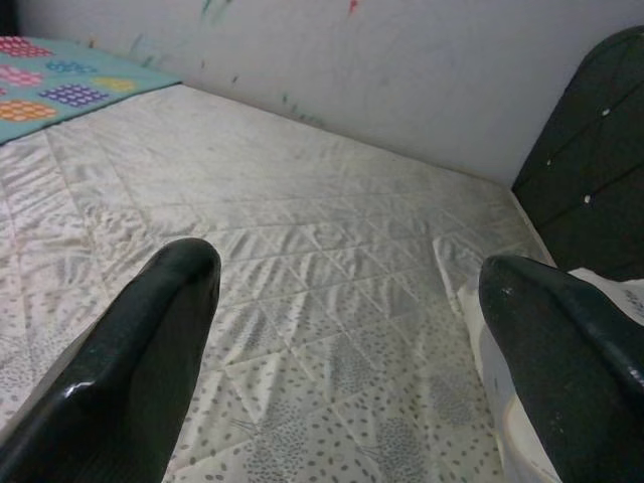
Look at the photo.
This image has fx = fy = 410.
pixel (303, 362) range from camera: 55.1 cm
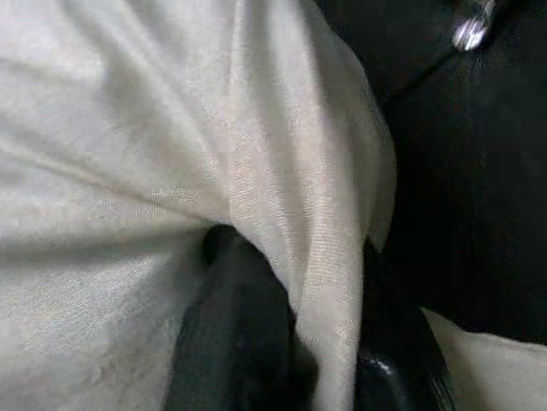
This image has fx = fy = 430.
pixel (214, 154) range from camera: 8.1 cm
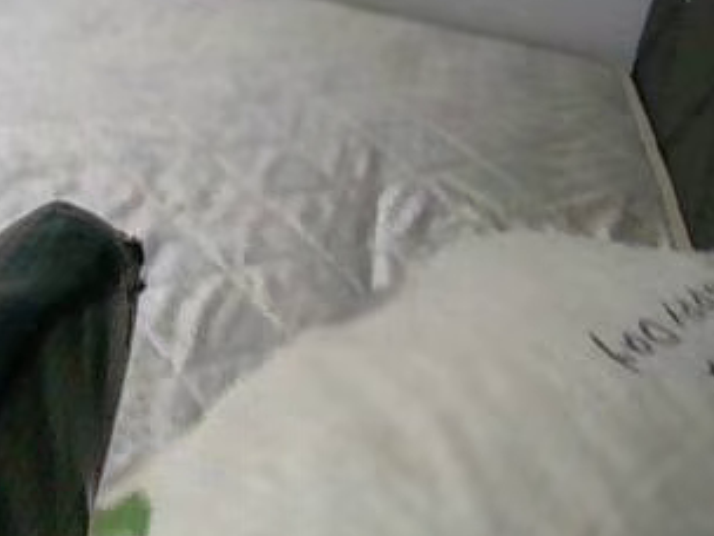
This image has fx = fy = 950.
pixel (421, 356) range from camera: 47.3 cm
